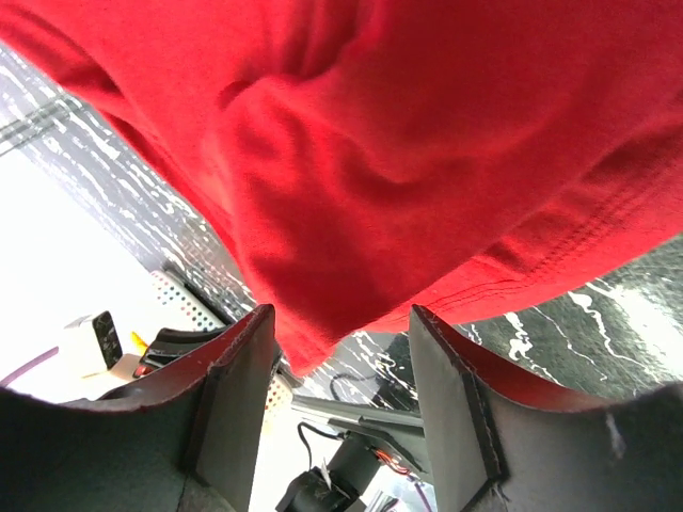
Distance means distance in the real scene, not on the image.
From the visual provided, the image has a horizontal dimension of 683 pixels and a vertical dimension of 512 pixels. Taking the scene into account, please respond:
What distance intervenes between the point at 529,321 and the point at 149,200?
15.49 inches

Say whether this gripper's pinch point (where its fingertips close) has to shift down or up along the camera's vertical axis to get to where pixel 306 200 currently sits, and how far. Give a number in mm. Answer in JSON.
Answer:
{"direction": "up", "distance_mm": 41}

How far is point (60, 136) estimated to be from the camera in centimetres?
48.3

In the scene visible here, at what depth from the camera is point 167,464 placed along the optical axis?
6.2 cm

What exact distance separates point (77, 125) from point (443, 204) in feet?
1.41

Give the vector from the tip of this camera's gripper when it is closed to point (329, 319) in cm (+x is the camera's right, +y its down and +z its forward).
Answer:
(-0.4, 0.2, 0.6)

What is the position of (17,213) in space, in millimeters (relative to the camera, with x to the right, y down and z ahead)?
(-589, -84, 741)

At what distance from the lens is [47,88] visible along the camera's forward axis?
38.9 cm

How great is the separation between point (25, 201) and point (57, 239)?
0.290 ft

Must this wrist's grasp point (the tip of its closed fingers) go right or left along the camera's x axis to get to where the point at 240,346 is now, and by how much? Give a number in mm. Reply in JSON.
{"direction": "left", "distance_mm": 25}

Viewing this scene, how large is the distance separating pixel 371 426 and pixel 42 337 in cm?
59.3

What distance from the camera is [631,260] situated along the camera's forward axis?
14.1 centimetres

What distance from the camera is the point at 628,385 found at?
186mm

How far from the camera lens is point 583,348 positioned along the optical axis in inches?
7.36

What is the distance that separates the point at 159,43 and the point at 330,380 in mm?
400

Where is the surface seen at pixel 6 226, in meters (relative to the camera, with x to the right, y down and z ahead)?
(-0.599, -0.060, 0.730)

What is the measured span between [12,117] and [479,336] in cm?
68.7

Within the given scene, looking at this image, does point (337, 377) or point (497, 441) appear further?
point (337, 377)

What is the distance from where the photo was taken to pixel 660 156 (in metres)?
0.11

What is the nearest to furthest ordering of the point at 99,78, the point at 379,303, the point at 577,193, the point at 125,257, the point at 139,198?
the point at 577,193 < the point at 379,303 < the point at 99,78 < the point at 139,198 < the point at 125,257

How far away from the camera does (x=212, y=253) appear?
435 mm

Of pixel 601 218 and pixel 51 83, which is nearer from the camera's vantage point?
pixel 601 218

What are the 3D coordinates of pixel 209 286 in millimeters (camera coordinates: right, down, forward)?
(-179, 34, 548)

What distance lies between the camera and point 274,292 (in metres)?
0.15

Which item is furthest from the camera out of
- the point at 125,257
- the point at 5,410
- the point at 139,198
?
the point at 125,257

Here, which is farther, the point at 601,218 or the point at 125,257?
the point at 125,257

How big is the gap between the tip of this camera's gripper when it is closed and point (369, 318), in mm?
14
